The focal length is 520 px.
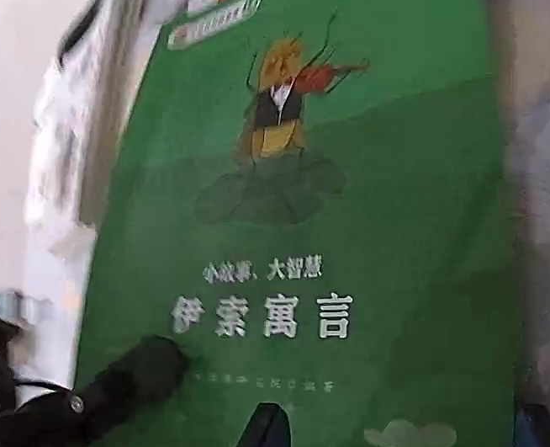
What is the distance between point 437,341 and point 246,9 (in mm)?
156

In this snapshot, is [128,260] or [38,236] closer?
[128,260]

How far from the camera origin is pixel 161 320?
0.181 meters

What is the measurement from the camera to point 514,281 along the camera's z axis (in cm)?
10.9

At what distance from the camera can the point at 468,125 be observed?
12.4 cm

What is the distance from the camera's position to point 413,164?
0.134m

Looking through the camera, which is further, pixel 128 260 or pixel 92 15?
pixel 92 15

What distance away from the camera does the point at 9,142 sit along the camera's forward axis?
5.431 feet

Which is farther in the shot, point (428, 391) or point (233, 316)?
point (233, 316)

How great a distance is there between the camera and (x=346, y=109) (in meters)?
0.155

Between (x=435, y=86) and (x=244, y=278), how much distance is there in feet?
0.266

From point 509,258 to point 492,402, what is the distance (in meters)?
0.034

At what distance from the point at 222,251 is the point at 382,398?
2.92 inches

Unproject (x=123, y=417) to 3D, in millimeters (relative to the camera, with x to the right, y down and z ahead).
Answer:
(-60, 70, 181)

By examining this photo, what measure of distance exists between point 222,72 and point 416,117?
0.318 ft

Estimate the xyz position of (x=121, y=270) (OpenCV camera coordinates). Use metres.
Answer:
(-0.071, 0.020, 0.231)

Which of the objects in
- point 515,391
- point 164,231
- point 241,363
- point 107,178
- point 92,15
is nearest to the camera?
point 515,391

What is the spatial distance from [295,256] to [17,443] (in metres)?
0.144

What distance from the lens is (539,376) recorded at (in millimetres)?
105

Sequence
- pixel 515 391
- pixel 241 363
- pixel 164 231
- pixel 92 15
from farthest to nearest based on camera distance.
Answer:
1. pixel 92 15
2. pixel 164 231
3. pixel 241 363
4. pixel 515 391

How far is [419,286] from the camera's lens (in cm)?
12.4

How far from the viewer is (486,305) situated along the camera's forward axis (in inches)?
4.41

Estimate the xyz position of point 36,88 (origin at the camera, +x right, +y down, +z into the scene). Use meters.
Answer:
(-0.889, -0.497, 1.715)
